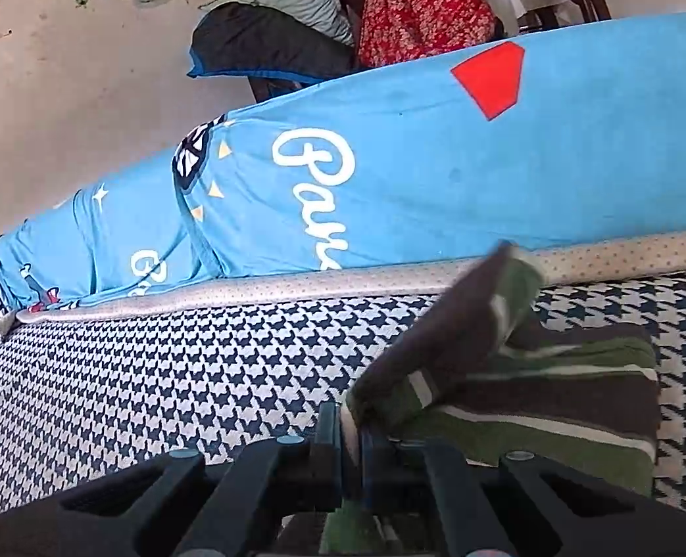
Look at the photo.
Locate the red flowered cloth with one point. Return JSON.
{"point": [419, 4]}

What's the distance from my viewpoint to the point at (95, 451)? [millimetres] Return JSON.
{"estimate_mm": 373}

How much distance separates the camera from the cover located at (110, 392)? [millimetres] Return JSON.
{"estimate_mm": 444}

the depth at the point at (347, 302)? [millimetres] Return JSON.
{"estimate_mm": 417}

